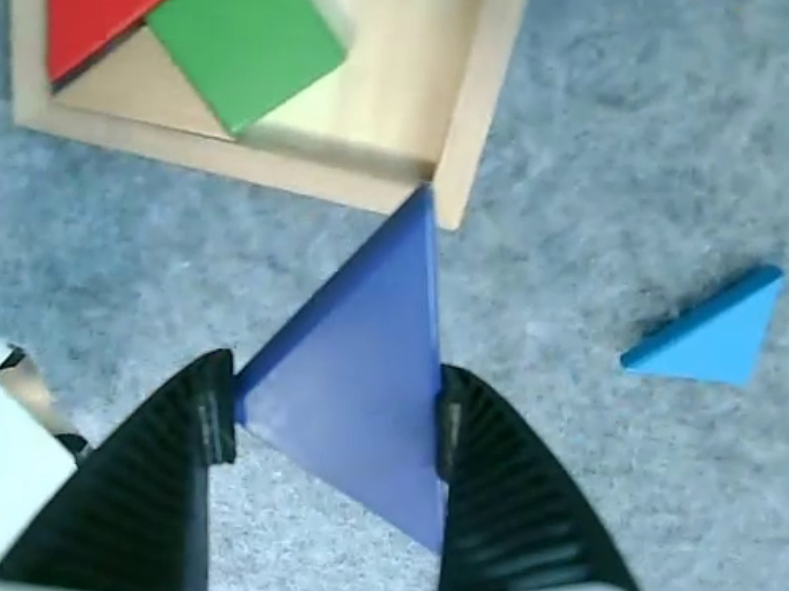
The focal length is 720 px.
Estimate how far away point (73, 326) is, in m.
0.228
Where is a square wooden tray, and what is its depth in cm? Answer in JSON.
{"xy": [497, 53], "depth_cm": 17.1}
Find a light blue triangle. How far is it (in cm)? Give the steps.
Pixel: (715, 330)
Opposite edges: (693, 305), (742, 383)
Span in the image = √((742 - 693)² + (383 - 305)²) = 92 px
Actual span ≈ 2.6 cm
Depth = focal length · actual span / span in the image = 720 · 2.6 / 92 = 20.3 cm
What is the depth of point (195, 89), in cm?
18.1
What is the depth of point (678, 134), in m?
0.184
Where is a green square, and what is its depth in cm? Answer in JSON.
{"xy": [245, 29], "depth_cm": 17.4}
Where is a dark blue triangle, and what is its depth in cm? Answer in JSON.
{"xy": [354, 374], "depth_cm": 11.4}
